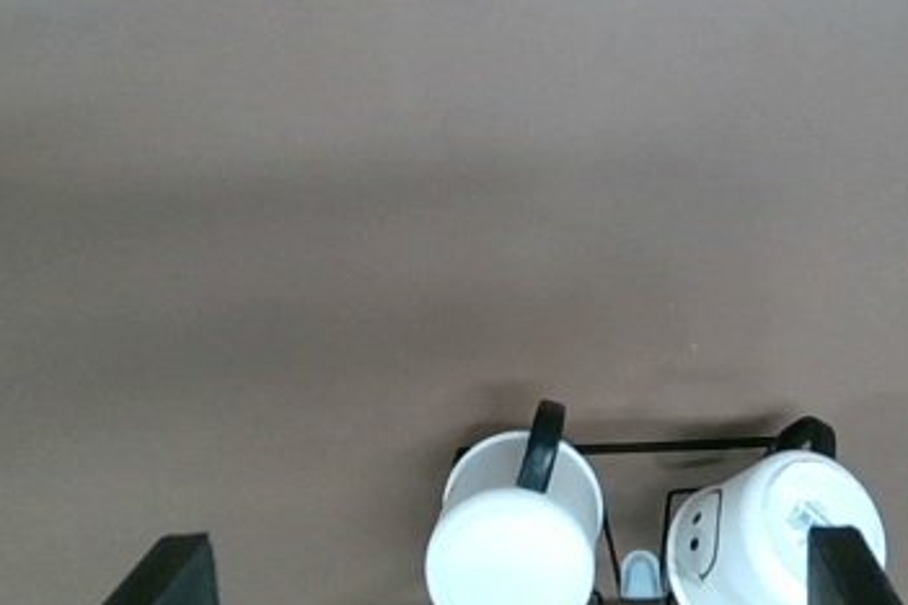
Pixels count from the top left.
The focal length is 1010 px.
What's the horizontal offset of the cup at <513, 541> from the tool tip in this view, in metres? Answer: 0.020 left
What forward distance along the tool axis separates the fingertips from the cup at <513, 541>, in metres? Number only. Answer: 0.325
